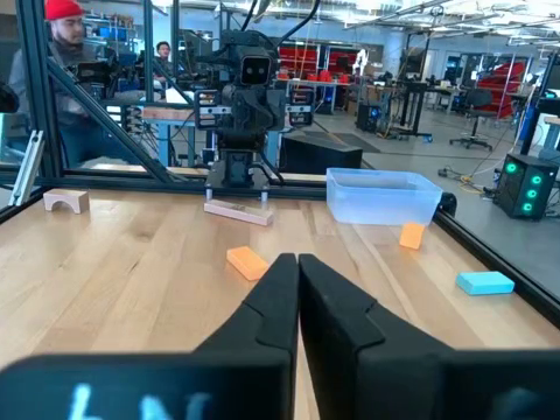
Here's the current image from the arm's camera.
Looking at the image, is the orange block at pixel x=243, y=258 situated on the gripper's left or right? Format: JSON

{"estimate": "left"}

Along the line the hand is pointing, how far ahead of the fingertips does the orange block at pixel x=243, y=258 lie? I need it in centimetres. Format: JSON

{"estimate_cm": 35.2}

